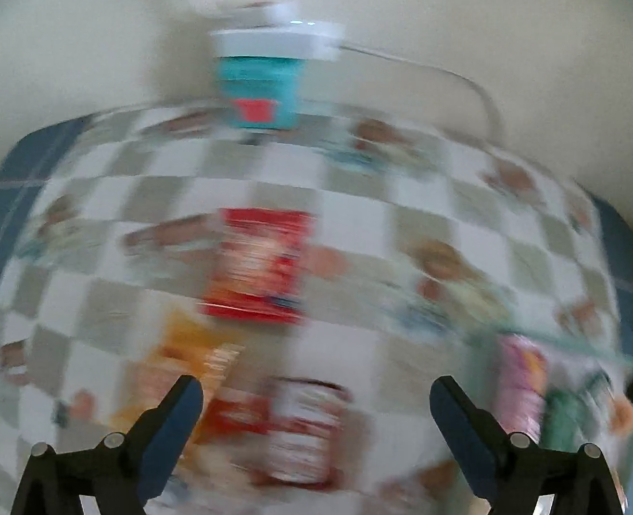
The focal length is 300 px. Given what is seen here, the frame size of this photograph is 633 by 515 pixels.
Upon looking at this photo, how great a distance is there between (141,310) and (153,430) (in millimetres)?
175

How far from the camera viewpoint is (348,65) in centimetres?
29.4

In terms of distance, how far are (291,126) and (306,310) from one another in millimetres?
217

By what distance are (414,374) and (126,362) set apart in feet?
0.75

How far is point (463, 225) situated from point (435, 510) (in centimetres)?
25.8

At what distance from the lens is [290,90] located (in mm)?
277

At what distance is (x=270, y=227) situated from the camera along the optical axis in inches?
8.26

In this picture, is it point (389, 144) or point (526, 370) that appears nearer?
point (526, 370)

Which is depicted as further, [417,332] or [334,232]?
[334,232]

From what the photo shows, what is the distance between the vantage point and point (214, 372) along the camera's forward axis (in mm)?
193

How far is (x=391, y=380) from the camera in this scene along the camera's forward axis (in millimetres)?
198

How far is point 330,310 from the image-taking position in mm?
221

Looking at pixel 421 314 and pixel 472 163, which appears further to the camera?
pixel 472 163

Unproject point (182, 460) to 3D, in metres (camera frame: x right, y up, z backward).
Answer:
(-0.099, -0.143, -0.160)

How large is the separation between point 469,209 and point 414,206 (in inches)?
2.57

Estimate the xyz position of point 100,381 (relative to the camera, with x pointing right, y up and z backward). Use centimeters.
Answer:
(-18.0, -9.6, -18.0)

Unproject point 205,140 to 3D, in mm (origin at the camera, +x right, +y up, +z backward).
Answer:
(-125, 138, -305)

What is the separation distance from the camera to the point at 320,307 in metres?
0.22

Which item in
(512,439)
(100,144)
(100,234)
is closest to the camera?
(512,439)

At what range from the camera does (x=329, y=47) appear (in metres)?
0.23

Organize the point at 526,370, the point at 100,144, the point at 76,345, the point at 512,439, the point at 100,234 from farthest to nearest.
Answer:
the point at 100,144
the point at 100,234
the point at 76,345
the point at 526,370
the point at 512,439

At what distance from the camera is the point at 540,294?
23.9 cm

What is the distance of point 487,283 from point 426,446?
0.15 metres
